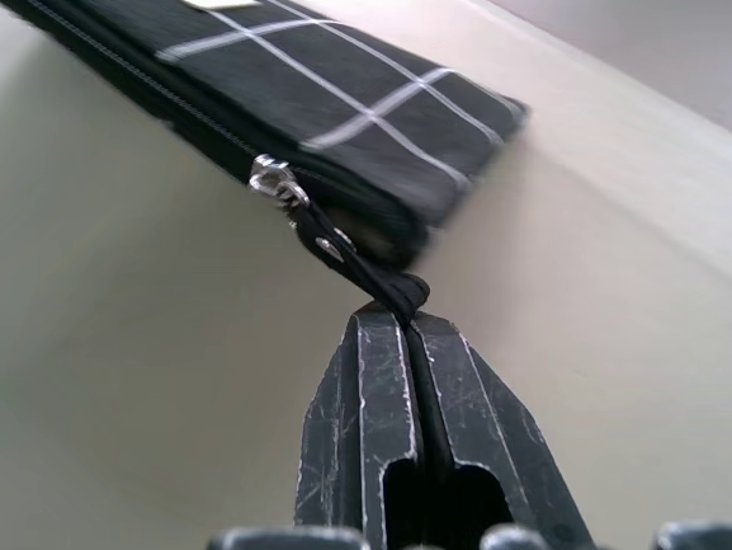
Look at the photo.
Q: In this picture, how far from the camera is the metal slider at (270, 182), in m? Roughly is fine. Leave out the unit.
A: 0.10
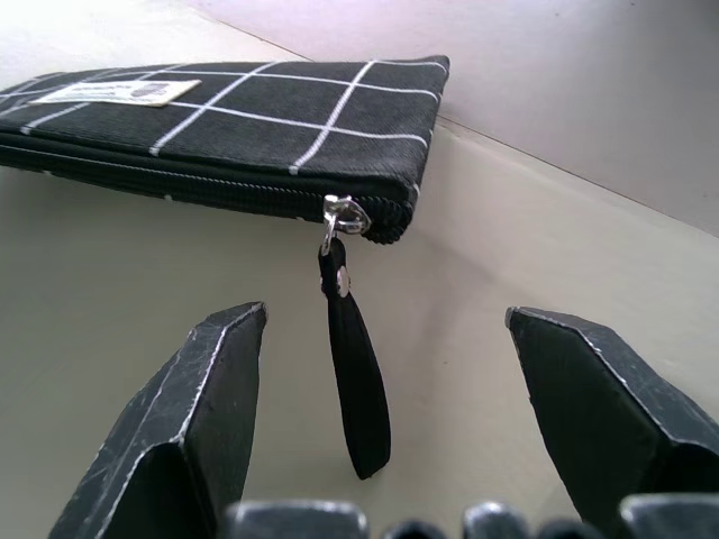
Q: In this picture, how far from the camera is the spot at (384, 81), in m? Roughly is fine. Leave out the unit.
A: 0.17
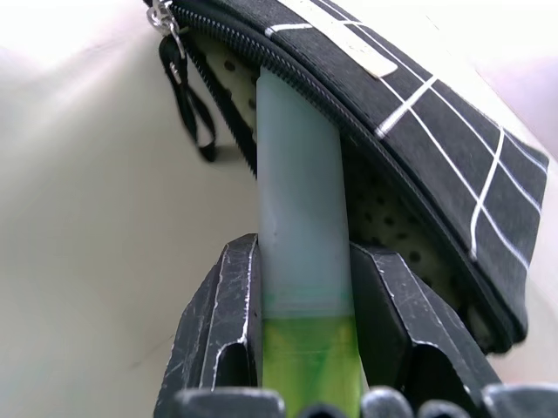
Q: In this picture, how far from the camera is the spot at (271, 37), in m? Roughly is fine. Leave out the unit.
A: 0.09
